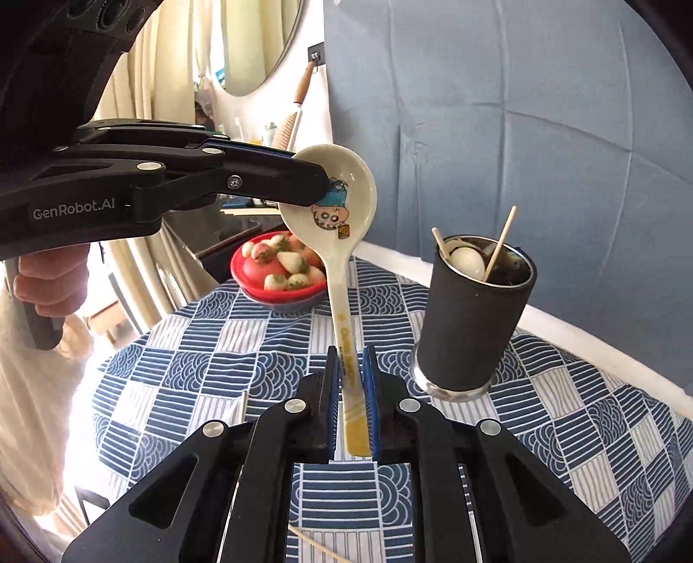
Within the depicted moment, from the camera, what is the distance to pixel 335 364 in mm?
102

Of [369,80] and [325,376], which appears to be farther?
[369,80]

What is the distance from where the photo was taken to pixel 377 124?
0.44 meters

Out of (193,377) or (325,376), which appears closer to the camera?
(325,376)

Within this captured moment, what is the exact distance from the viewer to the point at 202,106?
31.01 inches

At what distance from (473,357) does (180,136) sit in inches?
11.40

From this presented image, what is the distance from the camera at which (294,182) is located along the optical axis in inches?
3.75

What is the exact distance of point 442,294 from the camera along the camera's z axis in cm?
23.7

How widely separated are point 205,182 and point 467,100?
417 millimetres

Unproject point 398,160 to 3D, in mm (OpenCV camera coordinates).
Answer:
(100, -241, 456)

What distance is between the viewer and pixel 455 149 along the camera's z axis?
364mm

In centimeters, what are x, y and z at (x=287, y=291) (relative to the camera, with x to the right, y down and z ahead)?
(-8.2, 0.4, 37.5)

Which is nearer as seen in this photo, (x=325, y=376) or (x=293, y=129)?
(x=325, y=376)

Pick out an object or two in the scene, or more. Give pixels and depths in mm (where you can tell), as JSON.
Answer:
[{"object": "patterned tablecloth", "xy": [563, 415]}, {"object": "white spoon", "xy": [466, 262], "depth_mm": 267}]

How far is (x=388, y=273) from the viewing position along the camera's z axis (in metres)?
0.50

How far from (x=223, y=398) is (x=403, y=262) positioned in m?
0.42

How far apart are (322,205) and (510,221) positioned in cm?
23.7

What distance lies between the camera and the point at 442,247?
233 millimetres
